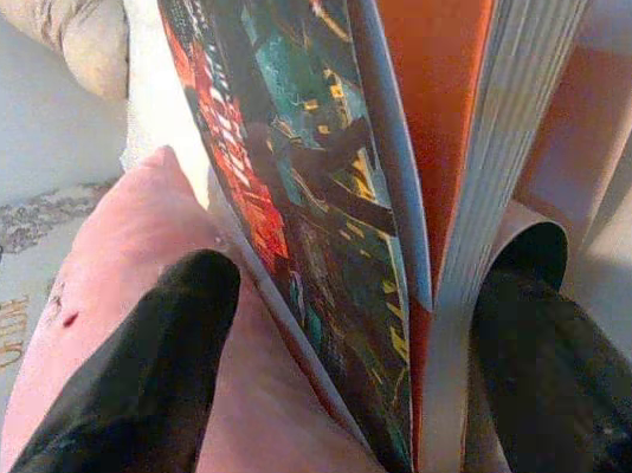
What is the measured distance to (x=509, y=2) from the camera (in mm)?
60

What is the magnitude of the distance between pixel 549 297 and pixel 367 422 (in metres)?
0.064

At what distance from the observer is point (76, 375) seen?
0.066m

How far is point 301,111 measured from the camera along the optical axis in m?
0.092

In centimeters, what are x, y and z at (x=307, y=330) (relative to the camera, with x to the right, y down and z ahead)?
(-0.3, 3.1, 15.8)

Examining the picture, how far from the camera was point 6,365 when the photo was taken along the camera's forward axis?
0.540 m

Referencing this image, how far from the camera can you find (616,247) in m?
0.095

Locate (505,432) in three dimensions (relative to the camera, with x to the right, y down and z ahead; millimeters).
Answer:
(31, 32, 79)

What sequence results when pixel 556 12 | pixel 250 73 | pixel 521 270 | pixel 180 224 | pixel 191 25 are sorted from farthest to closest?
1. pixel 180 224
2. pixel 191 25
3. pixel 250 73
4. pixel 521 270
5. pixel 556 12

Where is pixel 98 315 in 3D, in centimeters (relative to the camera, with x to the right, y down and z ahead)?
(-9.2, 3.4, 20.3)

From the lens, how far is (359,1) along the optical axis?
6.6 centimetres

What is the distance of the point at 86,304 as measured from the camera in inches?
8.33

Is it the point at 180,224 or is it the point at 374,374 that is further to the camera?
the point at 180,224

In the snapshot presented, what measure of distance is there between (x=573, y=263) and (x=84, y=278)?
0.693 ft

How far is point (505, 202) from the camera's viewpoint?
75mm

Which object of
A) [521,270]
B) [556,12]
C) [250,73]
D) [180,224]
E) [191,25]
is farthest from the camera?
[180,224]

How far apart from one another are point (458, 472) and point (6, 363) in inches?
23.18

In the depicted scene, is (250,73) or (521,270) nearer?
(521,270)

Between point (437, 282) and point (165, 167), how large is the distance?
30.8cm

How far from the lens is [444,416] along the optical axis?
0.323ft

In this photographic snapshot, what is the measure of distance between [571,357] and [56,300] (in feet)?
0.739

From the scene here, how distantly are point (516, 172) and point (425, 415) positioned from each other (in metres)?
0.053

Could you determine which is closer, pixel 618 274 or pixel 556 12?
pixel 556 12
